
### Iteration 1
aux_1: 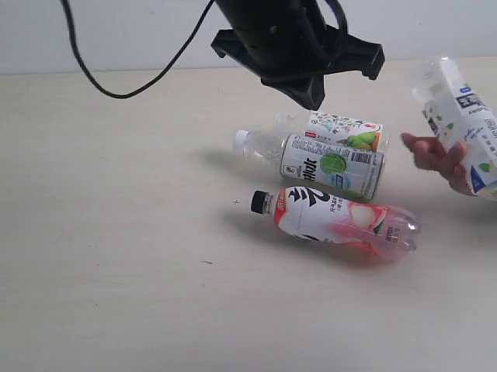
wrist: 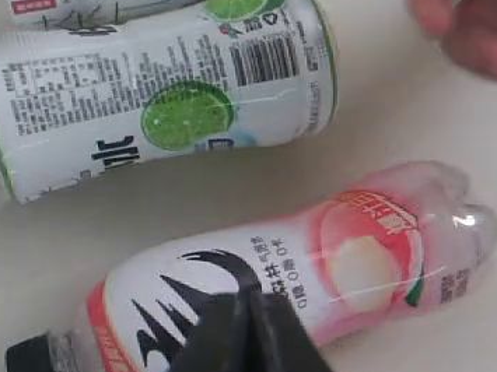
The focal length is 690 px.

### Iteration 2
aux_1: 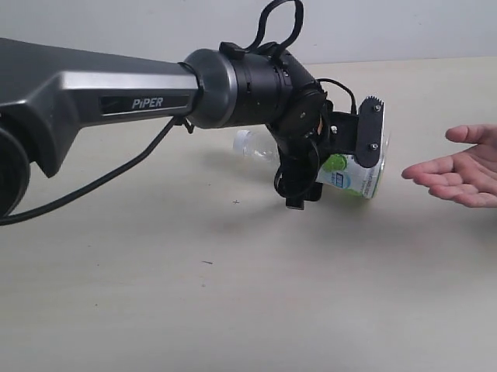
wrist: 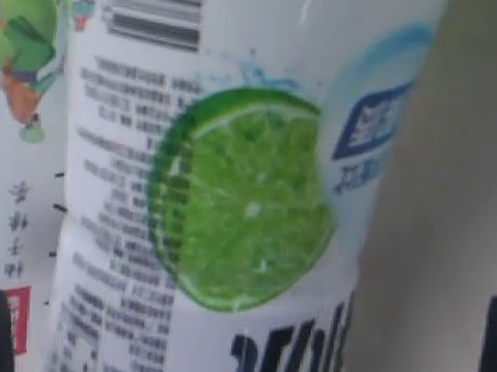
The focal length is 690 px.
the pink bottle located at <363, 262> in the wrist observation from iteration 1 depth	28 centimeters
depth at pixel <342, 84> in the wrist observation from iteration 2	10 centimeters
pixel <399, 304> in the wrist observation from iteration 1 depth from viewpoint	29 centimeters
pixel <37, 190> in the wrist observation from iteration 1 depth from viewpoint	27 centimeters
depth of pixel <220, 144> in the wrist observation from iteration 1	29 centimeters
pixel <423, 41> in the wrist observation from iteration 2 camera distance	11 centimeters
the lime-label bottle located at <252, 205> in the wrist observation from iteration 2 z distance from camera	11 centimeters
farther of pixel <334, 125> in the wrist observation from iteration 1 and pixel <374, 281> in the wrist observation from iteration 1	Pixel <334, 125> in the wrist observation from iteration 1
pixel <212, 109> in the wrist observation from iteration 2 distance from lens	10 centimeters
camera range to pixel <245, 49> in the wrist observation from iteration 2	10 centimeters
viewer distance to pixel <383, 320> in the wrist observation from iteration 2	16 centimeters
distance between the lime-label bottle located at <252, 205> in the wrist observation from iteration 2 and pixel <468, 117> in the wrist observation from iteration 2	6 centimeters
